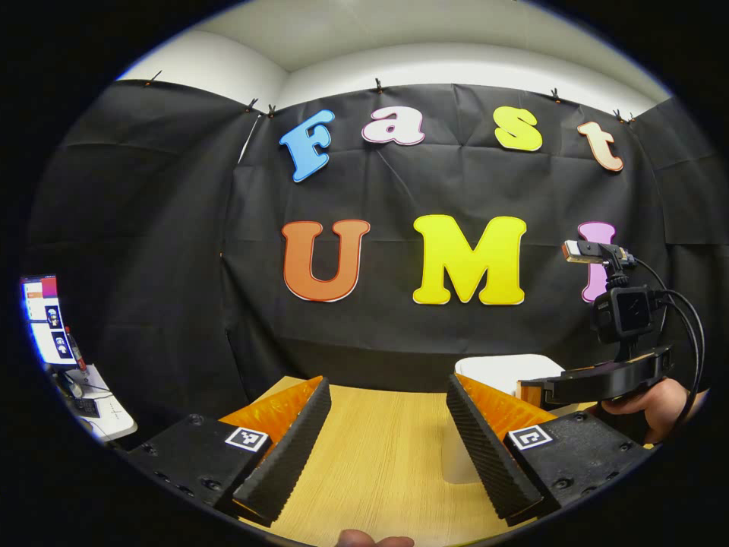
How far does the camera sit from the spot at pixel [231, 263]?
[A] 50.4 inches [B] 138.8 inches [C] 30.4 inches [D] 83.7 inches
Answer: C
How much more distant from the viewpoint is the spot at pixel [400, 438] than the spot at pixel [392, 456]?
[A] 4.9 inches [B] 2.5 inches [C] 1.2 inches
Answer: B
Which of the two, the spot at pixel [376, 107] or the spot at pixel [505, 208], is further from the camera?
[A] the spot at pixel [505, 208] [B] the spot at pixel [376, 107]
Answer: B
Would the spot at pixel [588, 265] be more than 10 inches from the camera in this shot?
[A] No [B] Yes
Answer: B
What distance separates the spot at pixel [497, 229] from the camera?
[A] 96.4 inches [B] 48.2 inches [C] 24.1 inches [D] 12.0 inches
Answer: C
What's the 3D distance the spot at pixel [231, 263] to the spot at pixel [376, 107]?
[A] 33.4 inches [B] 50.6 inches
Answer: A
If I drew a straight line from the spot at pixel [392, 456] to the spot at pixel [505, 208], how long would it be?
[A] 3.7 inches [B] 31.1 inches [C] 15.3 inches [D] 7.5 inches
Answer: B
